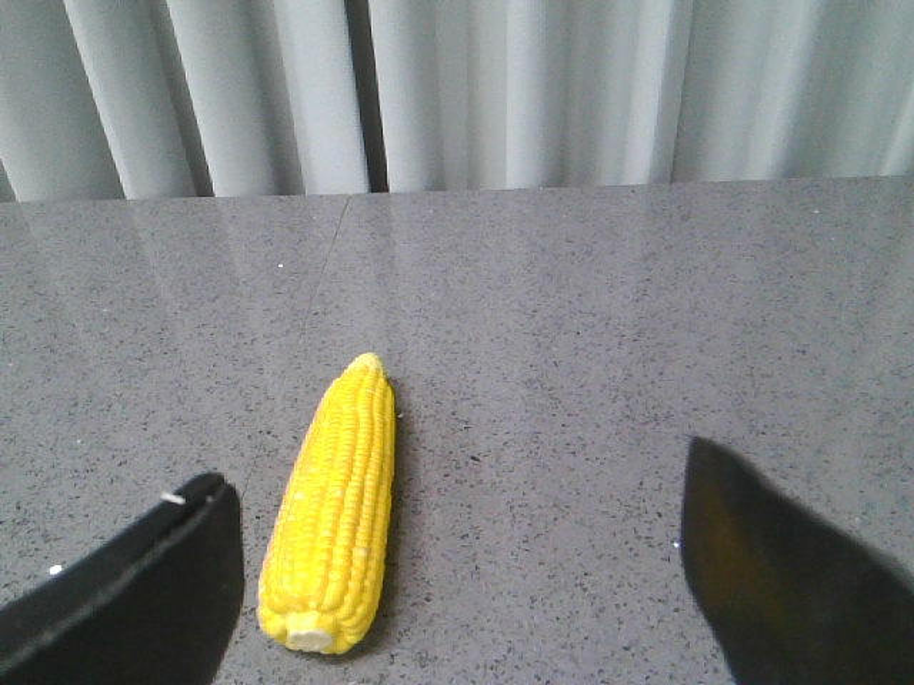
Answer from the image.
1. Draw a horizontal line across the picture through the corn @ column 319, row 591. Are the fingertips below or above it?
above
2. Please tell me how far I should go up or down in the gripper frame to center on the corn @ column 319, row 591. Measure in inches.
4.8 inches down
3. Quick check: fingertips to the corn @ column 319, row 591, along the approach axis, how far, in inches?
~4.9 inches
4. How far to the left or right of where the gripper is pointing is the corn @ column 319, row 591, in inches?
2.2 inches to the left
